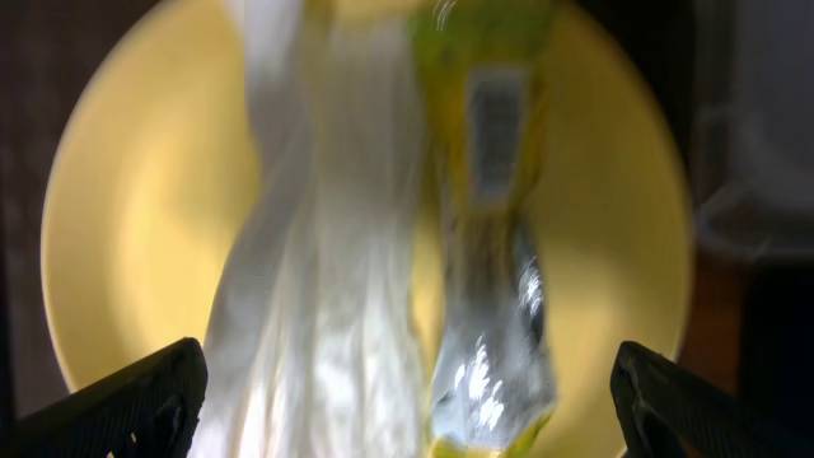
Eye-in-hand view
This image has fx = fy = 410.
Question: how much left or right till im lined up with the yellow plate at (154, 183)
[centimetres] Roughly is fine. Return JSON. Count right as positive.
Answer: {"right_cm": -8}

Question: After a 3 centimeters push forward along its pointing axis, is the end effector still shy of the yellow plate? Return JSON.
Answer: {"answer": true}

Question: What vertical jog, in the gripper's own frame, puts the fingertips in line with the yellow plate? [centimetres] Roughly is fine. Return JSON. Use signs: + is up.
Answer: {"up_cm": 3}

